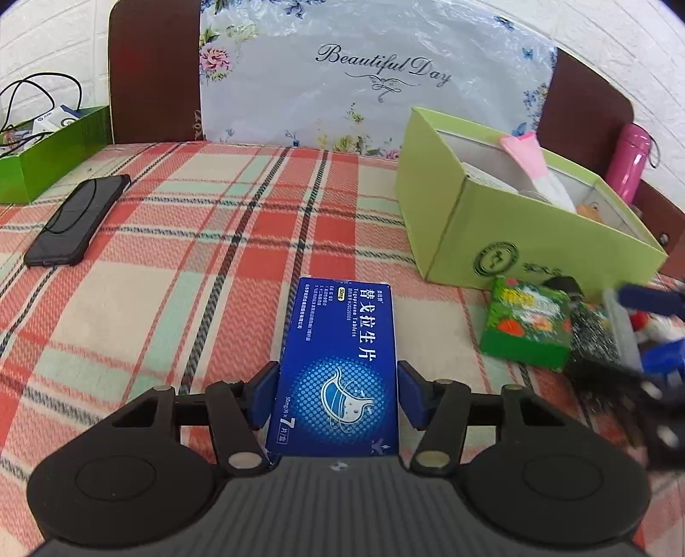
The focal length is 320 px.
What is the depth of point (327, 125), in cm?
38.8
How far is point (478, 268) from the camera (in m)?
0.216
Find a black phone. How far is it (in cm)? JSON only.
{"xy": [75, 221], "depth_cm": 21.7}
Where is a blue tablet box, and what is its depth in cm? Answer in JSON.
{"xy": [336, 395], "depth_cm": 12.8}
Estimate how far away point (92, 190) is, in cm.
25.6
